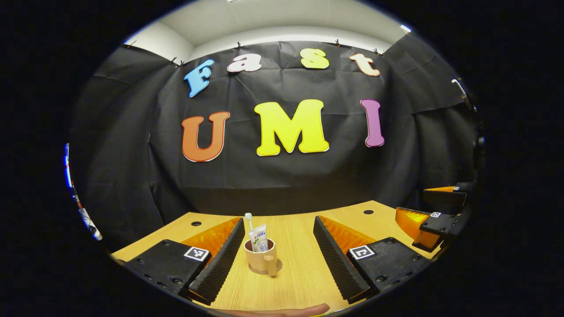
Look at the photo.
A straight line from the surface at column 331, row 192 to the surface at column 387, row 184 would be 36.9 cm long.
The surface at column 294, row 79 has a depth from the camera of 64.6 cm.
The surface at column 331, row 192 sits 65.1 cm from the camera.
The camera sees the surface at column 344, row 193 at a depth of 65.6 cm.
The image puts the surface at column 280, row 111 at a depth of 63.5 cm.
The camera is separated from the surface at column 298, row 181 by 63.7 cm.
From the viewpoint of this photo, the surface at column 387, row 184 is 62.9 cm away.
